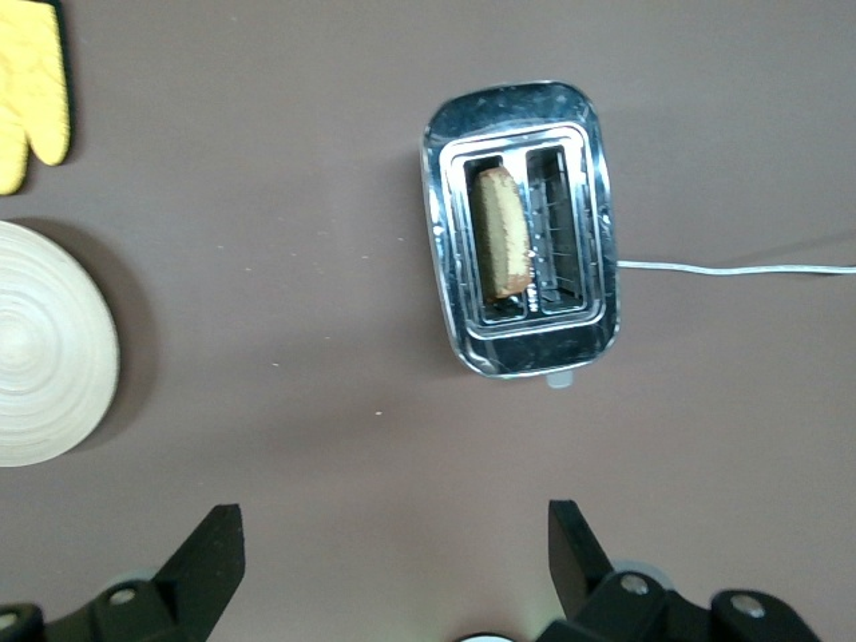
how much to move the arm left or right and up or down so it lines up with the toaster at column 589, row 266
Report lengths in millimeters.
150 millimetres right / 75 millimetres up
If I want the fingers aimed exactly at the bread at column 503, row 233, how do I shift them without going forward in millimeters?
70 millimetres right / 101 millimetres up
What's the approach-axis offset to the bread at column 503, row 233 from the fingertips in millimeters?
255 millimetres
find the forward offset of the toaster at column 589, row 266 from the fingertips along the tool axis
Report lengths in millimeters.
293 millimetres
